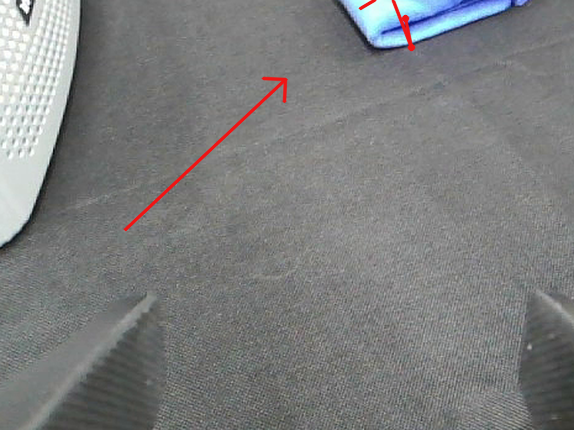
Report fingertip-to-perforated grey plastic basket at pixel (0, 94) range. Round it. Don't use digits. fourteen inches
